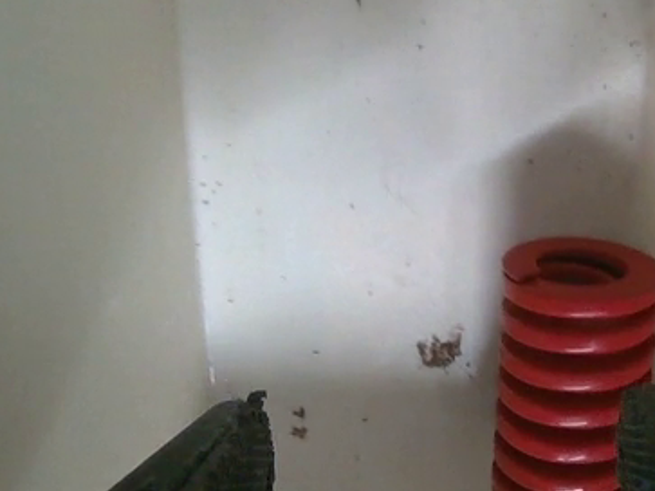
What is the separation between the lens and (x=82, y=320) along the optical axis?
4.52 inches

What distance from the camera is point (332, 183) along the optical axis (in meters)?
0.147

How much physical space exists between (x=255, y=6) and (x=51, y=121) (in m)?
0.053

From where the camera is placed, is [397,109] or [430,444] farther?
[430,444]

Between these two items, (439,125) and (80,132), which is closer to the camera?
(80,132)

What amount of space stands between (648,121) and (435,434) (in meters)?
0.083

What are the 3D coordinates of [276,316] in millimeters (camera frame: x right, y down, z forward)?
(-11, 15, 158)

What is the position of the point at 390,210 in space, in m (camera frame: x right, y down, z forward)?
(0.013, -0.007, 0.147)

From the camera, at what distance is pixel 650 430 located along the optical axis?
8.6 centimetres

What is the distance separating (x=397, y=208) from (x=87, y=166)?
2.41 inches

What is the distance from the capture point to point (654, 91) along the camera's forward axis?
5.23 inches

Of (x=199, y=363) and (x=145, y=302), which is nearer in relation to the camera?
(x=145, y=302)

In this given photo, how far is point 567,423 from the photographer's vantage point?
0.127m

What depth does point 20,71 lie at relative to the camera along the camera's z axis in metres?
0.095

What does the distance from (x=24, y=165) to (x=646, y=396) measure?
0.087 meters

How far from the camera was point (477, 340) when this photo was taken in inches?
6.05

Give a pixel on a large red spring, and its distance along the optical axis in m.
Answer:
[574,381], 0.125 m

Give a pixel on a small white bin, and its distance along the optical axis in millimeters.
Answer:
(31,212), 101 millimeters

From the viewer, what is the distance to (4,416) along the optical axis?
0.100 m
